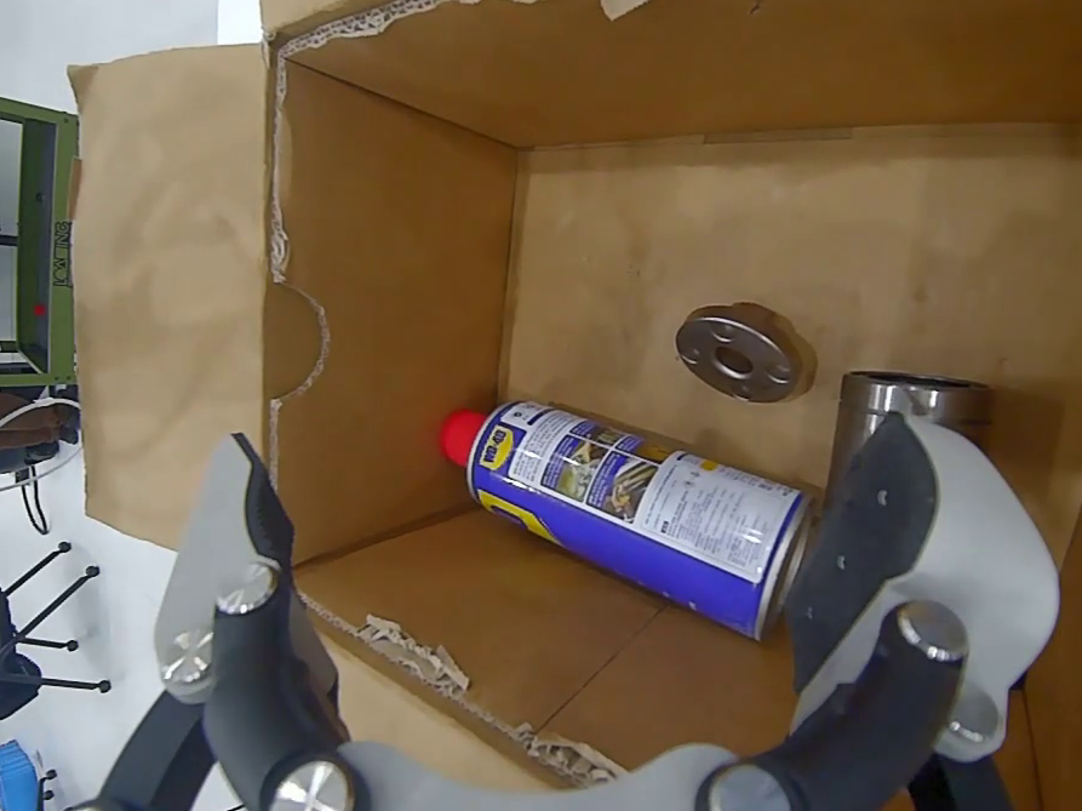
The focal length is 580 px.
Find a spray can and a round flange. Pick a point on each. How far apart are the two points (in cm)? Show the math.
Spray can: pixel (639, 514), depth ≈ 24.9 cm
Round flange: pixel (746, 352), depth ≈ 25.3 cm
Offset across the image ≈ 8.6 cm
Depth offset = 25.3 - 24.9 = 0.4 cm
Total distance = sqrt(offset across the image^2 + depth offset^2) = sqrt(8.6^2 + 0.4^2) = 8.6 cm
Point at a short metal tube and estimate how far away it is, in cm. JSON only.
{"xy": [919, 397], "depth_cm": 20.1}
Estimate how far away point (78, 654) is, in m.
2.638
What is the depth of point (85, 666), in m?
2.596
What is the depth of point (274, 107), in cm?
22.8
